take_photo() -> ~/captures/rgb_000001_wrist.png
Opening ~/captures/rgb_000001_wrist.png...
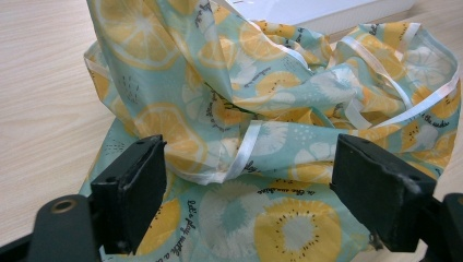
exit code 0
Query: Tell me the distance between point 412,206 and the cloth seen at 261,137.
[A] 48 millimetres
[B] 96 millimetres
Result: B
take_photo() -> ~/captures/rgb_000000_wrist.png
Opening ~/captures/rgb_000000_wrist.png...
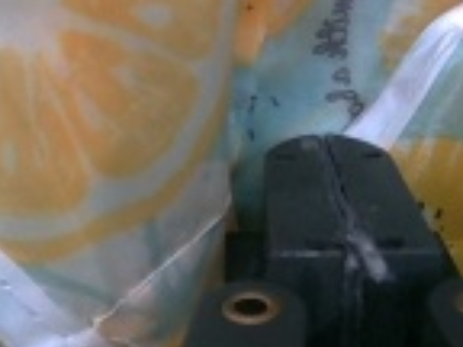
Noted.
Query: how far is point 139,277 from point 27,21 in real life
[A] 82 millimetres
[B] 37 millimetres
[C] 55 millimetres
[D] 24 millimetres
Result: B
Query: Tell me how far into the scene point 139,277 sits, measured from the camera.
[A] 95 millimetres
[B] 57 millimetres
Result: A
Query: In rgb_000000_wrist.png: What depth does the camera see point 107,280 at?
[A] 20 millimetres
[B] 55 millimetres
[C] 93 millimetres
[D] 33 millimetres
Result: C
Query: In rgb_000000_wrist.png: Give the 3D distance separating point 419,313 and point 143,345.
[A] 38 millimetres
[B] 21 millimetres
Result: A
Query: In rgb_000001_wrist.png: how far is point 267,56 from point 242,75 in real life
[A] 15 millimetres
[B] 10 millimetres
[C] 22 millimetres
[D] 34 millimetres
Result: D
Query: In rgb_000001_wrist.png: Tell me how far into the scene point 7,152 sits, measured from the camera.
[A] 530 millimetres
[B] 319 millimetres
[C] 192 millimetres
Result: C
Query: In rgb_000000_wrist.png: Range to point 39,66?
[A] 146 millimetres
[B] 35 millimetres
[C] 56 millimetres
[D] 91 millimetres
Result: D
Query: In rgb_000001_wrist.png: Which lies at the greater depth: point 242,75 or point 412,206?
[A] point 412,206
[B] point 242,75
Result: B
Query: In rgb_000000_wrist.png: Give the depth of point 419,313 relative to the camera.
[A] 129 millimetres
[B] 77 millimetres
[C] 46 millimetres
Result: B
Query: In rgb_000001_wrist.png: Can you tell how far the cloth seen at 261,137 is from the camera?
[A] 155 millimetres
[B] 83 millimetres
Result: A
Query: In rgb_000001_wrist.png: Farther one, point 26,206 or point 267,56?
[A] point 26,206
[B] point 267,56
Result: B
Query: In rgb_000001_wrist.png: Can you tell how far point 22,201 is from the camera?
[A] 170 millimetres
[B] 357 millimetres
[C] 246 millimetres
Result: A
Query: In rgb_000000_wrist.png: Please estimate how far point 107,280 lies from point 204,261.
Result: 14 millimetres.
